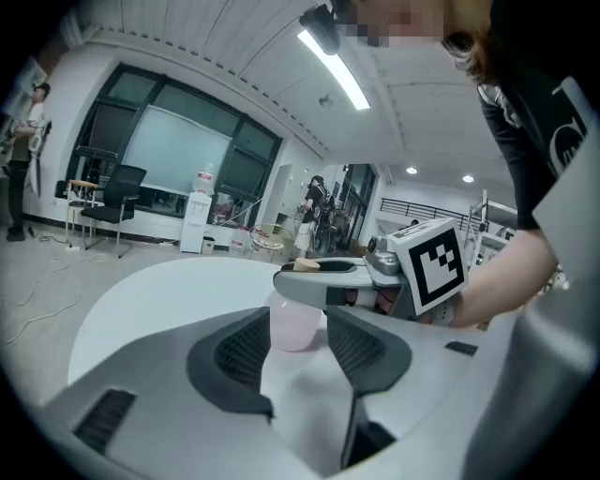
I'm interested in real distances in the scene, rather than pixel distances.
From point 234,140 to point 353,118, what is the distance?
2.144 m

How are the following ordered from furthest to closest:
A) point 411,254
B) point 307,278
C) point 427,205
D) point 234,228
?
point 427,205 > point 234,228 > point 307,278 > point 411,254

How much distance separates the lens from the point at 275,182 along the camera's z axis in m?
2.587

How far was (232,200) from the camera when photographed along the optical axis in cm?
249.4

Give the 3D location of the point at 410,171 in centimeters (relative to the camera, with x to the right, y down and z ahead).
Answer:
(502.4, -311.4, 517.0)

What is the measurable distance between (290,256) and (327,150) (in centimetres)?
278.4

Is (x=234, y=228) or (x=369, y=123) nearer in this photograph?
(x=369, y=123)

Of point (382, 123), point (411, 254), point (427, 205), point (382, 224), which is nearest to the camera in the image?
point (411, 254)

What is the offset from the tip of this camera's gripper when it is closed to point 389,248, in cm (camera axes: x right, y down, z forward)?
(8.5, -4.3, 2.4)

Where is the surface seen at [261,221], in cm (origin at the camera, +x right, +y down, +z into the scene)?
(-77.9, -33.8, 272.1)

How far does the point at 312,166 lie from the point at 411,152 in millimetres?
2159

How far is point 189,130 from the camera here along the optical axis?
1598 mm

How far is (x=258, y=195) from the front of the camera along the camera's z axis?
280.3cm

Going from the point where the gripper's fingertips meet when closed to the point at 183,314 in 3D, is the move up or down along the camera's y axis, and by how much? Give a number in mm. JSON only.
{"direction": "down", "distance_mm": 48}

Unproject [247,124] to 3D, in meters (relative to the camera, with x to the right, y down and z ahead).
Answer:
(-1.016, -2.220, 2.200)

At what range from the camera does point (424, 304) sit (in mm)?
91

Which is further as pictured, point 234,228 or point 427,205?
point 427,205

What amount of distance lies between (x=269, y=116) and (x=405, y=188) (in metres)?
7.389

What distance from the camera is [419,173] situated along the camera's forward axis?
504.5 cm

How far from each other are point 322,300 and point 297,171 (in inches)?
103.84

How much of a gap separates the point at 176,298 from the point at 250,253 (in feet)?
7.431

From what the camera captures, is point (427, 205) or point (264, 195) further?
point (427, 205)

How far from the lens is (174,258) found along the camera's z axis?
1.389 metres

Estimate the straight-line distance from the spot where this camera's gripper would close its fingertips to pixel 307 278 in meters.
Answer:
0.026

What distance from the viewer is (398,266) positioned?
111mm

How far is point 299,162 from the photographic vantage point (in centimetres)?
293.8

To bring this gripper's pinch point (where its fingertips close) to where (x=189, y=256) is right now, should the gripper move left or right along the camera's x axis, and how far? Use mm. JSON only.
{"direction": "left", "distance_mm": 1490}
